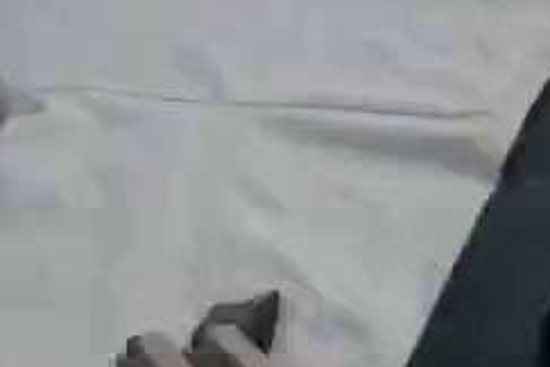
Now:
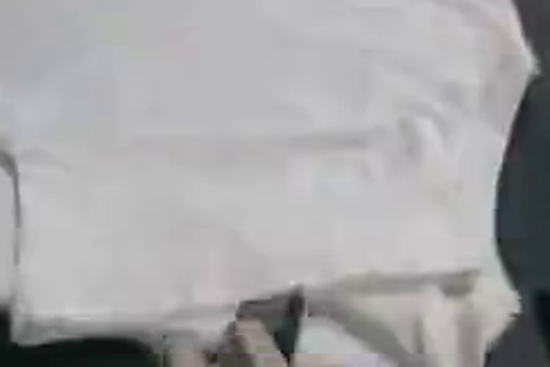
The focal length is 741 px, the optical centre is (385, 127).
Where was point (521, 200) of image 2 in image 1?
out of view
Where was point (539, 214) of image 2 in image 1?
out of view
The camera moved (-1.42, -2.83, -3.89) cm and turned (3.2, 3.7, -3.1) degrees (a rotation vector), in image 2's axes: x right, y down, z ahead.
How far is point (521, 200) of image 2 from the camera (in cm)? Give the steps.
In image 1: out of view, so can't triangulate
Estimated depth ≈ 34.1 cm
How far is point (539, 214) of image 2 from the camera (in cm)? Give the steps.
In image 1: out of view, so can't triangulate
Estimated depth ≈ 33.5 cm
